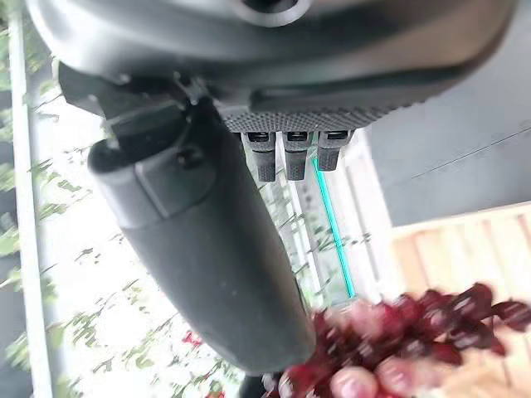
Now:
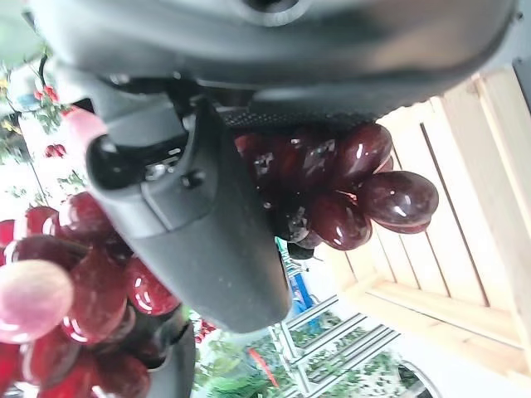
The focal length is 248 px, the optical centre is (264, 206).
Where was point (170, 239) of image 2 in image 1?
moved
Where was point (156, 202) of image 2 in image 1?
moved
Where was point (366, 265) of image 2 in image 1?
hidden
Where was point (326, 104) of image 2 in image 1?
on the gripper
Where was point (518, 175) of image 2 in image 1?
out of view
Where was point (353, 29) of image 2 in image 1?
on the gripper
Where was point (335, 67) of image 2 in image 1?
on the gripper
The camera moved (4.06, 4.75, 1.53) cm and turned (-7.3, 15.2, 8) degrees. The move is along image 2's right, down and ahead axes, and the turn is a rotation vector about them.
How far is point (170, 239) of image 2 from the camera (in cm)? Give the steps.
Same point in image 1: it moved, so can't triangulate
Depth by eye ≈ 6.1 cm
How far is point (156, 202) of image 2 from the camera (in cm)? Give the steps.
Same point in image 1: it moved, so can't triangulate
Depth by eye ≈ 5.5 cm
